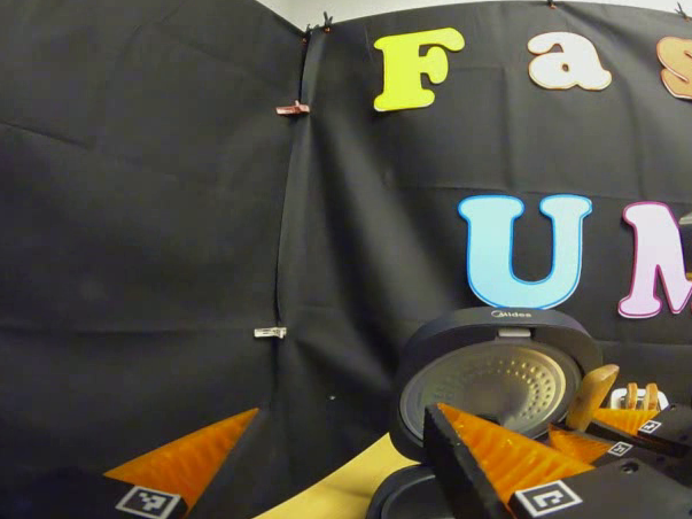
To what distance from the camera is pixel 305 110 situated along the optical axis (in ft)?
3.620

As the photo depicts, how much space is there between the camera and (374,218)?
1.006m

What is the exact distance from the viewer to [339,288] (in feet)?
3.482

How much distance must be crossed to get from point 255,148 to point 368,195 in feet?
1.178

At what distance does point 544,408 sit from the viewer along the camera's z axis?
360mm

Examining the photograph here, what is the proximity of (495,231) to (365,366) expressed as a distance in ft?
1.800

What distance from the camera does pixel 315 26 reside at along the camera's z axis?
113.2 cm

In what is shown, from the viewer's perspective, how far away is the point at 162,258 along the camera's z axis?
735 millimetres

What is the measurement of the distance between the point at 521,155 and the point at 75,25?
1116mm

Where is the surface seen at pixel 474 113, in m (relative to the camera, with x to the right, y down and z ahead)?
(0.353, -0.448, 0.883)

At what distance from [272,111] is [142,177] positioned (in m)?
0.514

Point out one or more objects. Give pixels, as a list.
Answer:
- spoon (592, 395)

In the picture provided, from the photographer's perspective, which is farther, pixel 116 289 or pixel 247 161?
pixel 247 161

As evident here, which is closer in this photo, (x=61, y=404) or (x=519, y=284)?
(x=61, y=404)

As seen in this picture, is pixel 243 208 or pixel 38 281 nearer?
pixel 38 281

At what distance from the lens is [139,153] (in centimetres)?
66.8

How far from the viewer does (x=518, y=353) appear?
1.130 ft

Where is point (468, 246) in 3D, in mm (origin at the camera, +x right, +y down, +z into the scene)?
(308, -35, 885)
